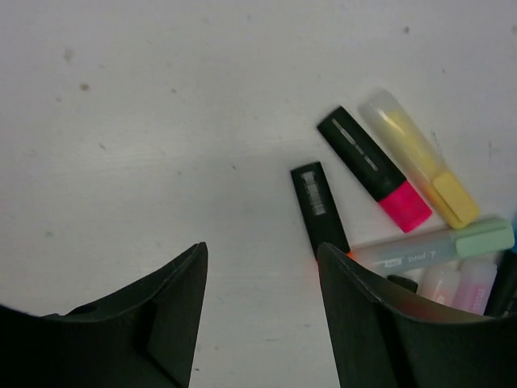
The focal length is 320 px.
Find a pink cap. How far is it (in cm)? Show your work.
Location: (405, 206)
Opposite edges: (393, 192), (420, 225)
Apparent size = √((420 − 393)² + (225 − 192)²) = 43 px
Actual size ≈ 3.2 cm
Distance = focal length × actual size / apparent size = 320 × 3.2 / 43 = 23.8 cm
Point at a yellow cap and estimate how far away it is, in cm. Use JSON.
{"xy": [454, 200], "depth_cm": 22.7}
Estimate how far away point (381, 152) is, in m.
0.23
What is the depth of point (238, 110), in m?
0.24
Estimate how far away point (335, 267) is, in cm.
11.6
